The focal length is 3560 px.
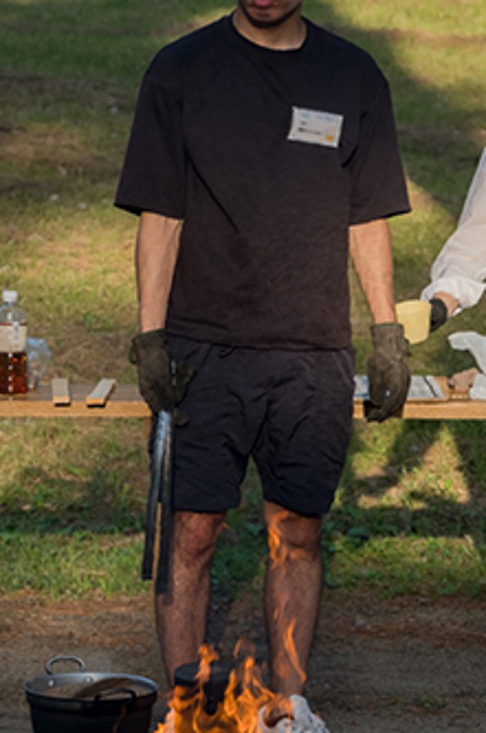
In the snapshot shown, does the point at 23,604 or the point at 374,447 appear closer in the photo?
the point at 23,604

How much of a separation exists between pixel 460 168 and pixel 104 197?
3.06m

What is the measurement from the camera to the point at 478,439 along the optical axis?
17172 mm

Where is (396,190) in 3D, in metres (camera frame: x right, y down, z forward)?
(0.41, -0.47, 9.53)

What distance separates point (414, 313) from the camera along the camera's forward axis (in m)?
10.6

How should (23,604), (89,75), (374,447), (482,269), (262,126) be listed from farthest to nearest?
(89,75) → (374,447) → (23,604) → (482,269) → (262,126)

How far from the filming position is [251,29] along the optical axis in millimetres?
9291

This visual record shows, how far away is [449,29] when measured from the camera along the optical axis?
34597mm

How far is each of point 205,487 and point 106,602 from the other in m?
4.16

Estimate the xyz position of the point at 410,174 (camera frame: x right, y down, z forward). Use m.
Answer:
(1.24, -1.41, 26.32)

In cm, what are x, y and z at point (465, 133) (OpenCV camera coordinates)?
(178, -187, 2852)

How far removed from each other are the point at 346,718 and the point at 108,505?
189 inches

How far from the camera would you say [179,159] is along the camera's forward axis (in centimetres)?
922

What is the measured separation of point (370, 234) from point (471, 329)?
10562 mm

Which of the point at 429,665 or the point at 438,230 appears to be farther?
the point at 438,230

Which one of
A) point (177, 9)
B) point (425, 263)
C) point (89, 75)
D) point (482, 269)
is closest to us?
point (482, 269)

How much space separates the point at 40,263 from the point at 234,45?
13079mm

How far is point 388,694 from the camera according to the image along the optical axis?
11600mm

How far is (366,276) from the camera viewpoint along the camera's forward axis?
9771 mm

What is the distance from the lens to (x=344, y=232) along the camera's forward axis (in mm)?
9412

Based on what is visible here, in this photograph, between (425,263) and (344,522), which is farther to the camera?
(425,263)

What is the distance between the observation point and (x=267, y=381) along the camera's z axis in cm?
934

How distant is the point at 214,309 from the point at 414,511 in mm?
6424
